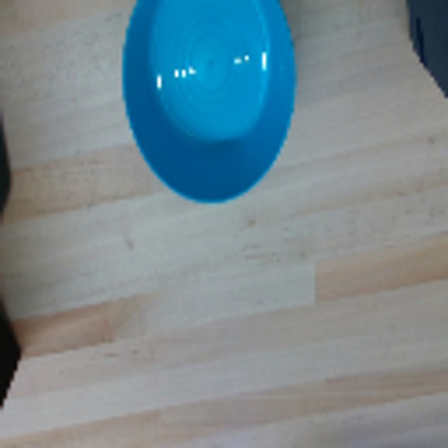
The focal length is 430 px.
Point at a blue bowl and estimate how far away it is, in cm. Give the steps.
Location: (211, 85)
Edges: (127, 101), (292, 101)
Size in the image = 292 - 127 = 165 px
True size ≈ 12.0 cm
Distance = focal length * true size / size in the image = 430 * 12.0 / 165 = 31.3 cm
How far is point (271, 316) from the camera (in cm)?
40.9
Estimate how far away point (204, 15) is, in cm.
31.6
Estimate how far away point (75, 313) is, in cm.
40.7
